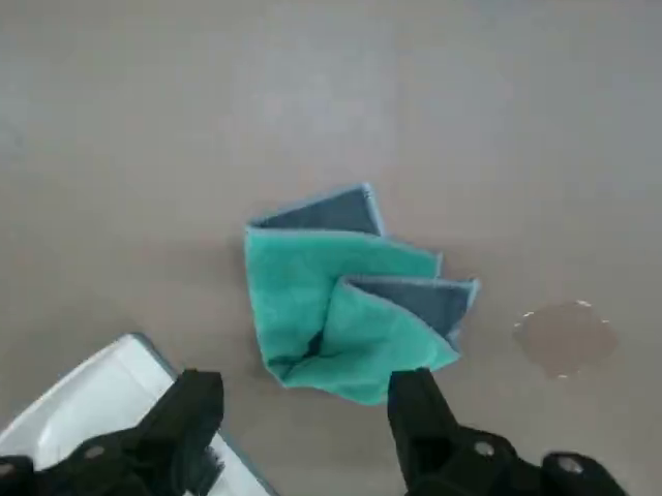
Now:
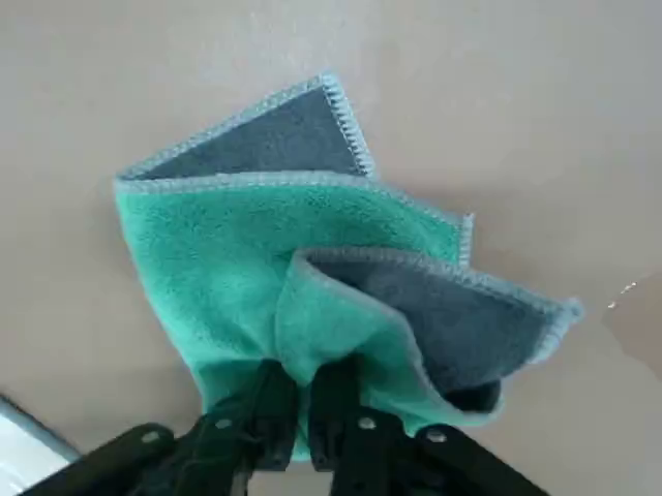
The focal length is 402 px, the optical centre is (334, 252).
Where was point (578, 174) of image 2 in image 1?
[500, 247]
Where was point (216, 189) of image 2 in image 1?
[300, 236]
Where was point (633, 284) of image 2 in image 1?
[531, 313]
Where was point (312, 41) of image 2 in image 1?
[358, 164]
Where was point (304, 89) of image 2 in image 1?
[351, 188]
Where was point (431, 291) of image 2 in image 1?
[411, 304]
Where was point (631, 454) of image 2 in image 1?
[532, 425]
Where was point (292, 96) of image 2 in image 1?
[344, 191]
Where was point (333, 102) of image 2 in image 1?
[367, 196]
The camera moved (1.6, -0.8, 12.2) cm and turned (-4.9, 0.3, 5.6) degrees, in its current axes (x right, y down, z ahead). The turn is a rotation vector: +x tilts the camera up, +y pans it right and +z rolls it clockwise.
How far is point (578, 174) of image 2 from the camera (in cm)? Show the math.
Match in image 1: (500, 247)
Lens distortion: small
With the camera's turn undone = (500, 247) rotated by (4.9, -0.3, -5.6) degrees = (496, 196)
Disparity in x = 496 - 578 = -82 px
Pixels from centre = 496 - 334 = 162 px
Depth = (focal length * move right - pixels from centre * move ahead) / disparity = (402 * 1.6 - 162 * 12.2) / (-82) = (643.2 - 1976.4) / (-82) = -1333.2 / (-82) = 16.3 cm
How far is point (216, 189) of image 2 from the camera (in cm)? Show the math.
Match in image 1: (300, 236)
Lens distortion: small
With the camera's turn undone = (300, 236) rotated by (4.9, -0.3, -5.6) degrees = (295, 205)
Disparity in x = 295 - 216 = 79 px
Pixels from centre = 295 - 334 = -39 px
Depth = (focal length * move right - pixels from centre * move ahead) / disparity = (402 * 1.6 - (-39) * 12.2) / 79 = (643.2 - (-475.8)) / 79 = 1119 / 79 = 14.2 cm
